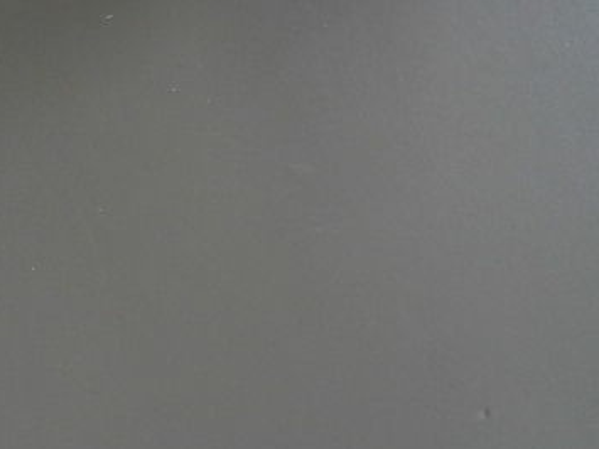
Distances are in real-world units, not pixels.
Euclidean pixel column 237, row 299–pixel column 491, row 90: 14cm
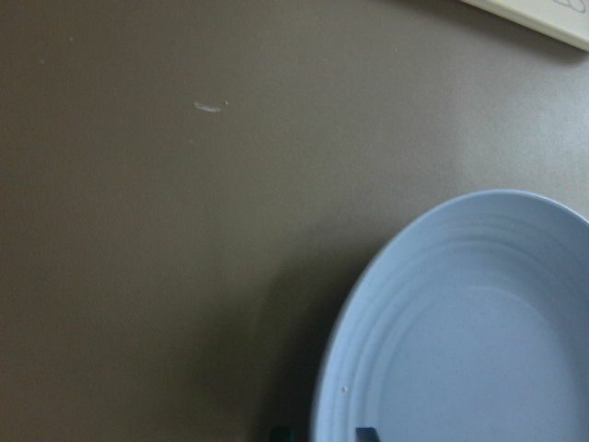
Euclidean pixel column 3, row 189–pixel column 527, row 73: 29cm
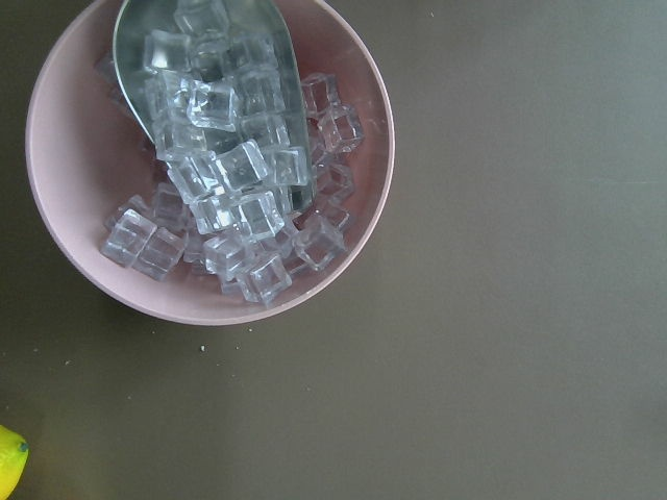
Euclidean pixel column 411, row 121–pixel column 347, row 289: 14cm
